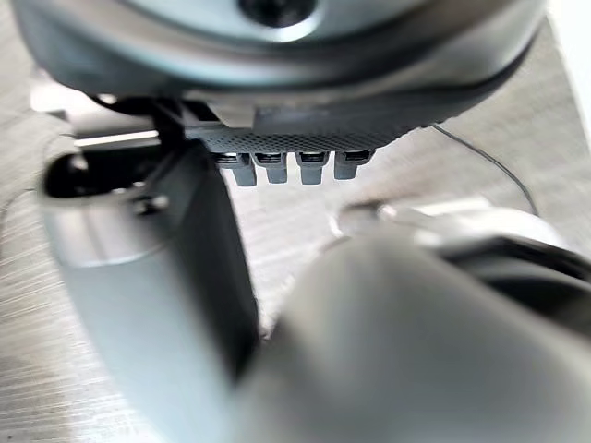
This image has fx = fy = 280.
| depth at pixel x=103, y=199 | 4.9 cm |
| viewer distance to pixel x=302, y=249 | 65.8 cm |
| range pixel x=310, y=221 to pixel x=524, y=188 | 43.5 cm |
